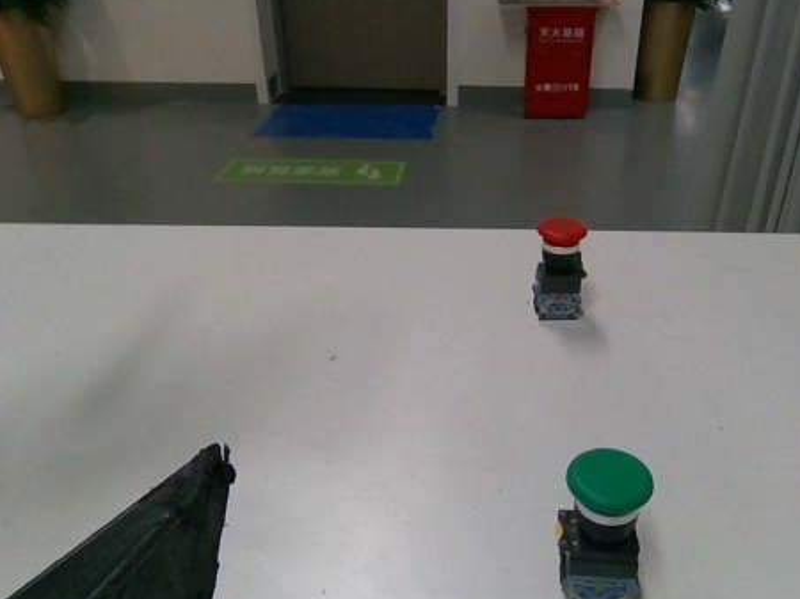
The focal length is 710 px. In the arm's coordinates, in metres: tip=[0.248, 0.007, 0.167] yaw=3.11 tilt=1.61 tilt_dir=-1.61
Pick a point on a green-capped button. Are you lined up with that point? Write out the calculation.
Green-capped button: pixel (605, 527)
Going straight down, the gripper lands: below the picture
Error right in the picture ≈ 0.051 m
Error up in the picture ≈ 0.146 m
Picture right, in the arm's axes = (cos(yaw), sin(yaw)) = (cos(3.11), sin(3.11)) = (-1.000, 0.032)
Picture up, in the arm's axes = (-sin(yaw), cos(yaw)) = (-0.032, -1.000)
Move = error right × picture right + error up × picture up = 0.051 × (-1.000, 0.032) + 0.146 × (-0.032, -1.000) = (-0.056, -0.144) m
Goal = tip + move = (0.248, 0.007) + (-0.056, -0.144) = (0.192, -0.137) m
Length of the move = √((-0.056)² + (-0.144)²) = 0.155 m
Lined up (within 0.02 m)? 0.155 ≥ 0.02, so no
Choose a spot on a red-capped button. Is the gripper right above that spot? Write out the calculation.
Red-capped button: pixel (560, 265)
Going straight down, the gripper lands: below the picture
Error right in the picture ≈ 0.068 m
Error up in the picture ≈ 0.416 m
Picture right, in the arm's axes = (cos(yaw), sin(yaw)) = (cos(3.11), sin(3.11)) = (-1.000, 0.032)
Picture up, in the arm's axes = (-sin(yaw), cos(yaw)) = (-0.032, -1.000)
Move = error right × picture right + error up × picture up = 0.068 × (-1.000, 0.032) + 0.416 × (-0.032, -1.000) = (-0.081, -0.414) m
Goal = tip + move = (0.248, 0.007) + (-0.081, -0.414) = (0.167, -0.407) m
Length of the move = √((-0.081)² + (-0.414)²) = 0.422 m
Lined up (within 0.02 m)? 0.422 ≥ 0.02, so no
